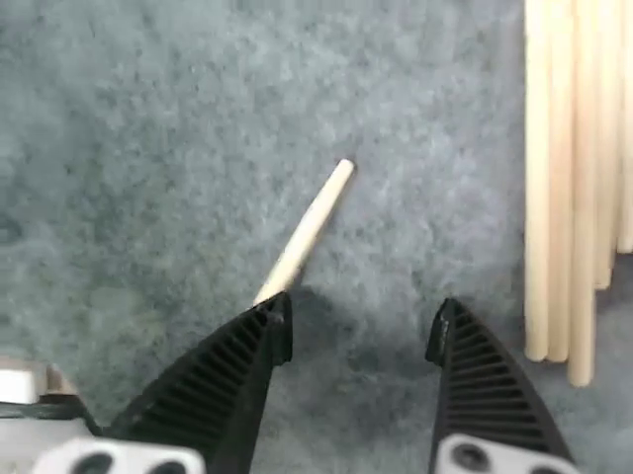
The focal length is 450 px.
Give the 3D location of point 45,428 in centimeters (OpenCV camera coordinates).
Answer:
(-7.7, 5.7, 13.1)

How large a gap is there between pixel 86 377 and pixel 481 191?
0.130m

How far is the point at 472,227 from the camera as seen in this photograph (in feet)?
0.419

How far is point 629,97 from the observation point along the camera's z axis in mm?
115

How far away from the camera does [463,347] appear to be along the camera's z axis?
0.353ft

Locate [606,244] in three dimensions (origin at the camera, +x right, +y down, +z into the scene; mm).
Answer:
(80, 3, 121)

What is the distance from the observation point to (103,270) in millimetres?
136

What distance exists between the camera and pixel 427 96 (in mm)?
125

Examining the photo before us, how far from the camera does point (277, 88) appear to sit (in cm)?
12.7

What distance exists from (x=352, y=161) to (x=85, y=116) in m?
0.079

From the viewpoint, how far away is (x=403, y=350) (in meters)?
0.132

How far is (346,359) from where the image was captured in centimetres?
13.4

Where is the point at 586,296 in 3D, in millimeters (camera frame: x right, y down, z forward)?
(75, 18, 122)

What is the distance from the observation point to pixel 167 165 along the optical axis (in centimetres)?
13.1

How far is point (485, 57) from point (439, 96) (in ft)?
0.051

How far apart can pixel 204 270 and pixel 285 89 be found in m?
0.058

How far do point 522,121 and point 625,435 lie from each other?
97mm

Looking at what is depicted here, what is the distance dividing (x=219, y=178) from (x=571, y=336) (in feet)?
0.357
